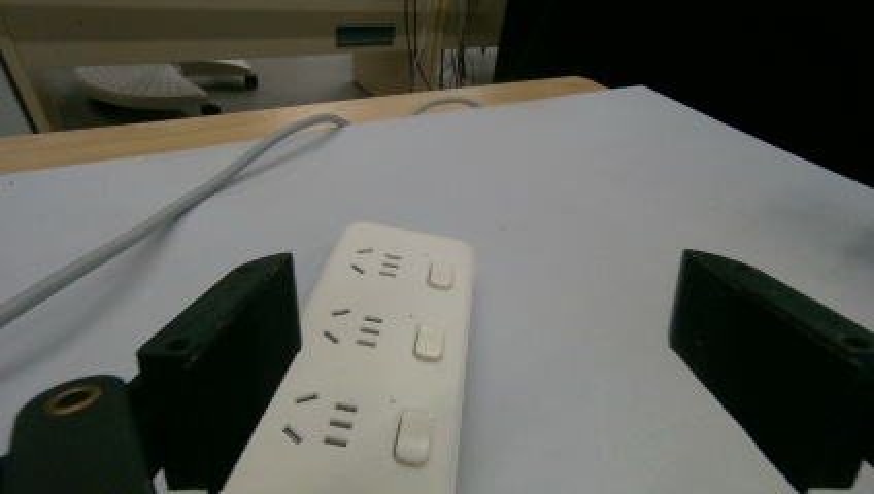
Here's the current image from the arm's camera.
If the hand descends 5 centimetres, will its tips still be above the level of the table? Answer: yes
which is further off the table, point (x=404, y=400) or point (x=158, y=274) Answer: point (x=404, y=400)
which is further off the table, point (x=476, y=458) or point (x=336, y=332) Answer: point (x=336, y=332)
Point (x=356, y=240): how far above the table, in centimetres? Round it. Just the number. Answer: 3
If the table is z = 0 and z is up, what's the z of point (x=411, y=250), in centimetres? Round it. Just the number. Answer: 3
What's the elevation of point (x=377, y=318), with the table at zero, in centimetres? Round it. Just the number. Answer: 3
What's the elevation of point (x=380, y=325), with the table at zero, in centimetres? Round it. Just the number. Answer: 3
